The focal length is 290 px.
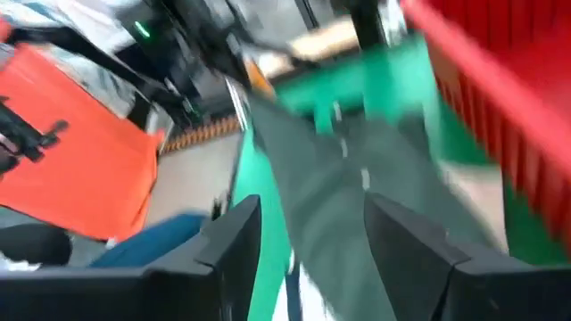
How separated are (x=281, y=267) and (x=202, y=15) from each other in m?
0.442

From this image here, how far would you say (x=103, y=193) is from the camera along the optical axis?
2.153 m

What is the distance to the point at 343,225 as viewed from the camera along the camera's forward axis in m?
0.459

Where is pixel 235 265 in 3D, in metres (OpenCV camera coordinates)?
(-0.012, 0.026, 0.071)

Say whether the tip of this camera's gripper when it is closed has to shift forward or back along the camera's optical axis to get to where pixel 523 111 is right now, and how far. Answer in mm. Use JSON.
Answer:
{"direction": "forward", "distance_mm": 136}

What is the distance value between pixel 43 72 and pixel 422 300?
2946 millimetres

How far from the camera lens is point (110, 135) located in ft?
8.291

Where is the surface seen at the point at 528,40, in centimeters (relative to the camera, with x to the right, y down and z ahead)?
(43.6, -21.4, 50.8)

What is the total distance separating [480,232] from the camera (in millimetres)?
365

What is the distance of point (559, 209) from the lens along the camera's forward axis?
0.294 m

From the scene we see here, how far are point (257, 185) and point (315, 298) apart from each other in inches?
11.17

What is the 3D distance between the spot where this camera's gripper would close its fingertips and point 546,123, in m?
0.238

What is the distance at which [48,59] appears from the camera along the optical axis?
90.05 inches

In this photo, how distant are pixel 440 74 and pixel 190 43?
1.415 feet

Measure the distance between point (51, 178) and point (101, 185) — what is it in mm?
350

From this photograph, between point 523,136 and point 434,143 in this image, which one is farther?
point 434,143

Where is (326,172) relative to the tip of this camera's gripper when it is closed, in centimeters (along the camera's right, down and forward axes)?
(6.8, 0.3, 42.0)

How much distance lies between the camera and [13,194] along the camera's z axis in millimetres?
1596

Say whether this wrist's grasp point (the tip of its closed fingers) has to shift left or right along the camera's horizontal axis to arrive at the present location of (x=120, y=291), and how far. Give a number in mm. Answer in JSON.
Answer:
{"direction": "left", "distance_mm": 30}

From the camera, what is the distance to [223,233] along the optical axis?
7.1cm

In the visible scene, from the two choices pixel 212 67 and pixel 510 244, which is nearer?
pixel 510 244

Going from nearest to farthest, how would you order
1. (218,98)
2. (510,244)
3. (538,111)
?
(538,111), (510,244), (218,98)

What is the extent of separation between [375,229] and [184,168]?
2626 mm

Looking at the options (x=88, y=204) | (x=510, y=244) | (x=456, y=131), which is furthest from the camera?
(x=88, y=204)

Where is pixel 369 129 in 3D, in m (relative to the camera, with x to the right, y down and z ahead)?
(0.169, -0.061, 0.568)

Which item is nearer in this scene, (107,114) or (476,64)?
(476,64)

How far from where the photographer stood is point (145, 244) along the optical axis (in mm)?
755
